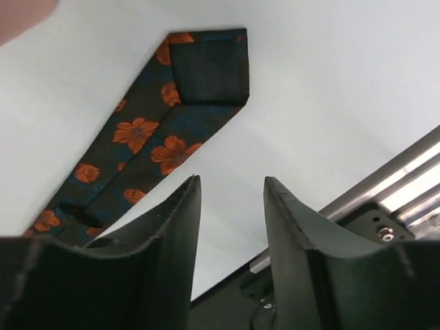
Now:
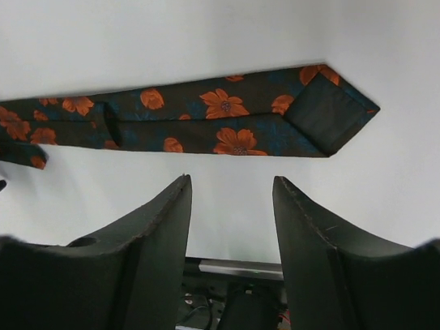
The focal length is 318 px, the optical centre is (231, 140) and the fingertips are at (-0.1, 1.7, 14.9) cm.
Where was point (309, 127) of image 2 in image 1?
[208, 93]
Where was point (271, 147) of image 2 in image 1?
[198, 135]
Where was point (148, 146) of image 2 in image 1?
[119, 210]
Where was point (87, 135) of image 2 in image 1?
[75, 237]
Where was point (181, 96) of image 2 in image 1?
[102, 152]
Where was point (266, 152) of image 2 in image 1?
[199, 141]
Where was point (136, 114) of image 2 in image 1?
[88, 193]
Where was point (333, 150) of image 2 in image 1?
[245, 94]
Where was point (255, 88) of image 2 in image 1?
[141, 100]
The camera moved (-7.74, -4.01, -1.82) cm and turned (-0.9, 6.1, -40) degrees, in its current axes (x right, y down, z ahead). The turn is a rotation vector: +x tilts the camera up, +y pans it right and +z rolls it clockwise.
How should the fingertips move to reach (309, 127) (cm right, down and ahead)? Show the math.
Match in image 1: (208, 93)
Lens distortion: small
With the camera's turn undone = (208, 93) rotated by (0.9, -6.1, 40) degrees = (214, 73)
Disparity in x = 214 − 309 = -95 px
Pixels from centre = 214 − 231 = -17 px
Depth = (focal length × move right − pixels from centre × move ahead) / disparity = (318 × (-7.74) − (-17) × (-1.82)) / (-95) = (-2461.32 − 30.94) / (-95) = -2492.26 / (-95) = 26.2 cm
Right of the camera = (x − centre x) × depth / focal length = (309 − 231) × 26.2 / 318 = 6.4 cm
Down from the camera = (y − centre y) × depth / focal length = (127 − 140) × 26.2 / 318 = -1.1 cm
Offset = (right, down, depth) − fingertips = (6.4, -1.1, 26.2) − (-0.1, 1.7, 14.9) = (6.5, -2.8, 11.3) cm
Between the fingers? no
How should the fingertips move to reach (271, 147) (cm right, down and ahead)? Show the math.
Match in image 1: (198, 135)
Lens distortion: small
With the camera's turn undone = (198, 135) rotated by (0.9, -6.1, 40) degrees = (179, 98)
Disparity in x = 179 − 271 = -92 px
Pixels from centre = 179 − 231 = -52 px
Depth = (focal length × move right − pixels from centre × move ahead) / disparity = (318 × (-7.74) − (-52) × (-1.82)) / (-92) = (-2461.32 − 94.64) / (-92) = -2555.96 / (-92) = 27.8 cm
Right of the camera = (x − centre x) × depth / focal length = (271 − 231) × 27.8 / 318 = 3.5 cm
Down from the camera = (y − centre y) × depth / focal length = (147 − 140) × 27.8 / 318 = 0.6 cm
Offset = (right, down, depth) − fingertips = (3.5, 0.6, 27.8) − (-0.1, 1.7, 14.9) = (3.6, -1.1, 12.9) cm
Between the fingers? no
